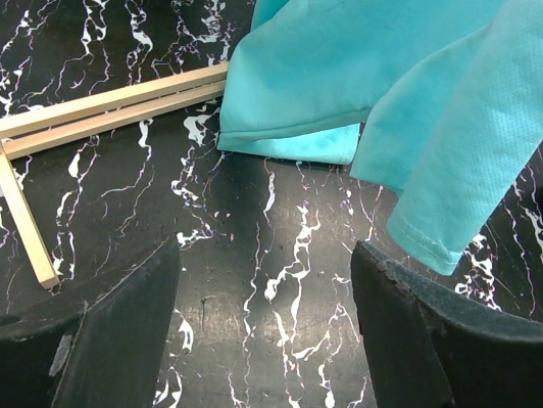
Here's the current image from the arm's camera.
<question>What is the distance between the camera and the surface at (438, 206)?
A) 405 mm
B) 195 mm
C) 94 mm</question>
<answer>B)</answer>
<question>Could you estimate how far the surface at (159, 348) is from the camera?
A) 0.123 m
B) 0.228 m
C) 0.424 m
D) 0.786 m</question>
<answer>A)</answer>
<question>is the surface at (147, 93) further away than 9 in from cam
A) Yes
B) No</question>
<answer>A)</answer>
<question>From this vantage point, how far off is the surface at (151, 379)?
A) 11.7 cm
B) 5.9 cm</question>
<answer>A)</answer>
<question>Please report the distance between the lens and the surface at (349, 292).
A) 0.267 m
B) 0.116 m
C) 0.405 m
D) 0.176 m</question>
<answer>C)</answer>
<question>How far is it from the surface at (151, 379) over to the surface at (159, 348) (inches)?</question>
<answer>0.4 in</answer>
